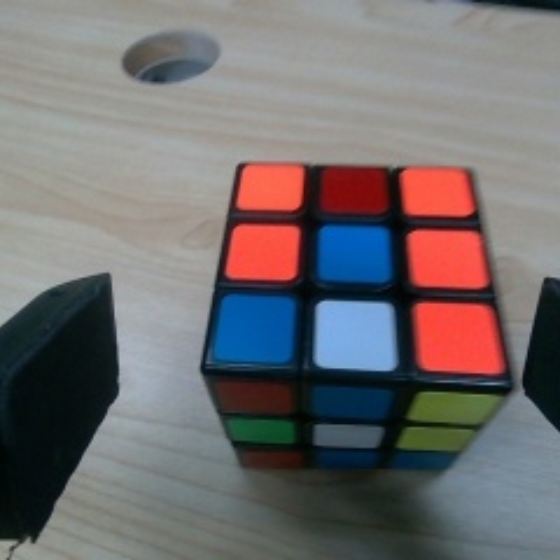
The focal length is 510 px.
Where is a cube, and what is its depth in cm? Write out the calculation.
Position in the image: (355, 316)
Opposite edges: (211, 316), (498, 316)
Span in pixels = 498 - 211 = 287 px
Real span ≈ 4.9 cm
Depth = focal length × real span / span in pixels = 510 × 4.9 / 287 = 8.7 cm
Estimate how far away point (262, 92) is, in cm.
23.2
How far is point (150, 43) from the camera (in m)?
0.266
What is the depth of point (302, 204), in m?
0.104
